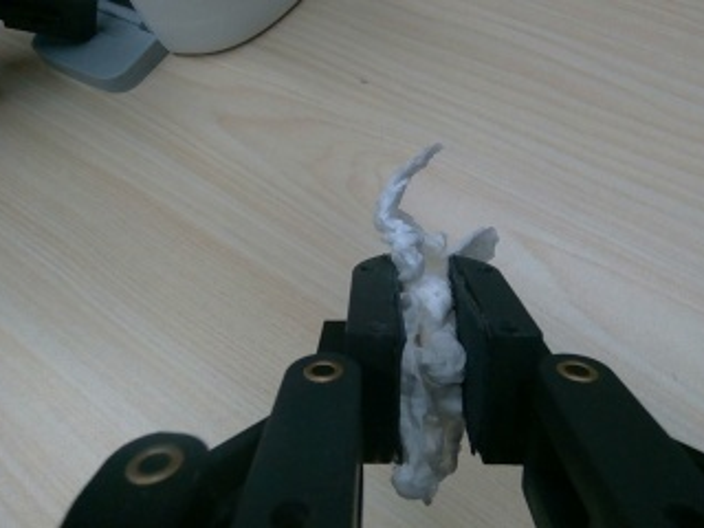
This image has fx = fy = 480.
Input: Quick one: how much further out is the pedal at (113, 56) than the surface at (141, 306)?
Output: I'd say 5.1 cm.
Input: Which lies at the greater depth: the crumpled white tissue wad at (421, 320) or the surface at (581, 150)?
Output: The surface at (581, 150) is deeper.
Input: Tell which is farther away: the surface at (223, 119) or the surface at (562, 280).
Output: It's the surface at (223, 119).
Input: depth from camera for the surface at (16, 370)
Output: Close to 20.1 cm.
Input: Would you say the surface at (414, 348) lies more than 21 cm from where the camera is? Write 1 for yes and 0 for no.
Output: 0
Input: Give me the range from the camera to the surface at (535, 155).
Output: I'd say 21.6 cm.
